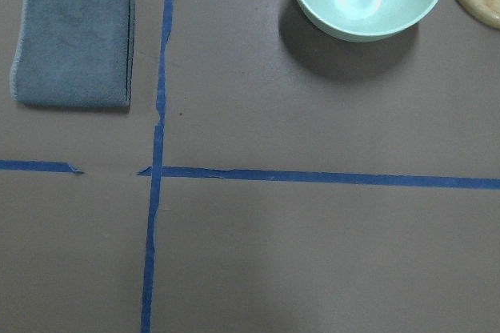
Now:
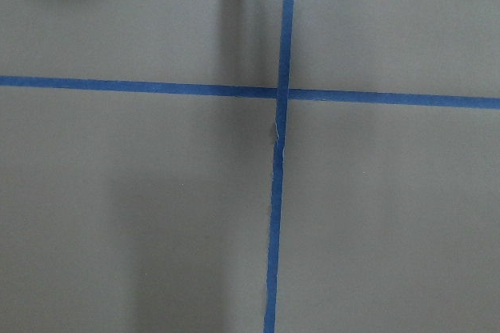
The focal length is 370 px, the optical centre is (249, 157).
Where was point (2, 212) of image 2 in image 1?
[294, 313]
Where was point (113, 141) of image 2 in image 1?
[408, 237]
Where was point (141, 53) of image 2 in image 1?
[432, 148]
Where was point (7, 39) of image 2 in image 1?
[291, 135]
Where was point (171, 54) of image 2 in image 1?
[463, 149]
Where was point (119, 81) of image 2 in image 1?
[411, 176]
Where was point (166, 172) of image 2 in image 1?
[465, 269]
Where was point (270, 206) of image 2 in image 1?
out of view
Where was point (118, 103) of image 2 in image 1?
[411, 199]
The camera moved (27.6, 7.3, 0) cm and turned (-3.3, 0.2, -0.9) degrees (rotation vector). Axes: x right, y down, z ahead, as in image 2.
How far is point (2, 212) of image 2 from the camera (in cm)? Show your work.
In image 1: (294, 313)
Lens distortion: small
Without the rotation = (294, 313) rotated by (3.3, -0.2, 0.9) degrees = (289, 289)
Shift in x = 289 - 2 = 287 px
Pixels from centre = 289 - 249 = 40 px
Depth = (focal length * move right - pixels from centre * move ahead) / shift = (370 * 27.6 - 40 * 0) / 287 = (10212 - 0) / 287 = 10212 / 287 = 35.6 cm
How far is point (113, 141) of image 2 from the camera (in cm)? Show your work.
In image 1: (408, 237)
Lens distortion: small
Without the rotation = (408, 237) rotated by (3.3, -0.2, 0.9) degrees = (404, 217)
Shift in x = 404 - 113 = 291 px
Pixels from centre = 404 - 249 = 155 px
Depth = (focal length * move right - pixels from centre * move ahead) / shift = (370 * 27.6 - 155 * 0) / 291 = (10212 - 0) / 291 = 10212 / 291 = 35.1 cm
